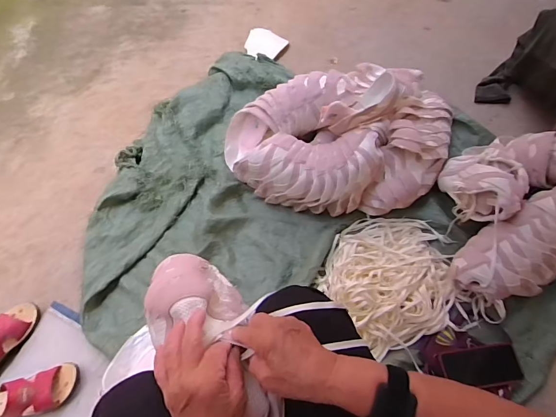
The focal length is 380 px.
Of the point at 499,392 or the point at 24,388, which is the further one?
the point at 24,388

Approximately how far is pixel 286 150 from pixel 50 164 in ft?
2.466

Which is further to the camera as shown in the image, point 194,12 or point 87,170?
point 194,12

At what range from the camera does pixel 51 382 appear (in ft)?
2.889

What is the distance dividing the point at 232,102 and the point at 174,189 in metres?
0.358

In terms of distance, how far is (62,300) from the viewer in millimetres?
1024

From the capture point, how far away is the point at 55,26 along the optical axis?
5.174 ft

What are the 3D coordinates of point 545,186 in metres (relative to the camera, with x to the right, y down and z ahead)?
(0.750, -0.063, 1.009)

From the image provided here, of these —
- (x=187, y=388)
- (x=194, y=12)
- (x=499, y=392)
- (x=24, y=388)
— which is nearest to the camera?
(x=187, y=388)

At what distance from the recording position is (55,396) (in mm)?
873

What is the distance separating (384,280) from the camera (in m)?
0.917

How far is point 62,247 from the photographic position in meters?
1.092

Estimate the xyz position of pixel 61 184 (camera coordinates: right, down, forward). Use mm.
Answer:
(-629, -71, 1191)

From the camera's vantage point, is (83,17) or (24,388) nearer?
(24,388)

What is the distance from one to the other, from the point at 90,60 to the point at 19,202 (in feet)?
2.018

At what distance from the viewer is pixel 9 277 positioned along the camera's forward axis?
106.9 cm

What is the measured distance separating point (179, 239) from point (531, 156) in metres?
0.976

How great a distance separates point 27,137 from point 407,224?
3.924ft

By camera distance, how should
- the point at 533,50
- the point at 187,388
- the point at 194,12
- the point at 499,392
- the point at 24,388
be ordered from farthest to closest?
the point at 194,12 → the point at 533,50 → the point at 24,388 → the point at 499,392 → the point at 187,388

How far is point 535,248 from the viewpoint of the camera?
0.835 m

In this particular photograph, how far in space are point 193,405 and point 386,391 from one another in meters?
0.176

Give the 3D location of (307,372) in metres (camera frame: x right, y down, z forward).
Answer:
(0.028, 0.151, 0.352)

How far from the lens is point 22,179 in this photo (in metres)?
1.218
